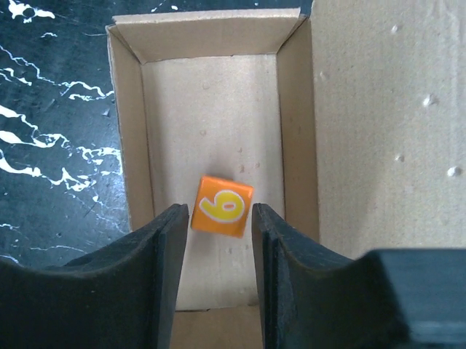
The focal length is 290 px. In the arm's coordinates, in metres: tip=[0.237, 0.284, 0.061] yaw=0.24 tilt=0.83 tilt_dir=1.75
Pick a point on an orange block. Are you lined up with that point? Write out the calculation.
Orange block: pixel (222, 206)
Going straight down, the gripper lands at: (217, 208)
Gap right in the picture ≈ 0.002 m
Gap up in the picture ≈ 0.001 m
Picture right, in the arm's axes = (cos(yaw), sin(yaw)) = (cos(0.24), sin(0.24)) = (0.971, 0.238)
Picture up, in the arm's axes = (-sin(yaw), cos(yaw)) = (-0.238, 0.971)
Move = gap right · picture right + gap up · picture up = 0.002 · (0.971, 0.238) + 0.001 · (-0.238, 0.971) = (0.002, 0.001) m
Target = tip + move = (0.237, 0.284) + (0.002, 0.001) = (0.239, 0.285) m
Length of the move = √(0.002² + 0.001²) = 0.002 m
Lined up (within 0.02 m)? 0.002 < 0.02, so yes
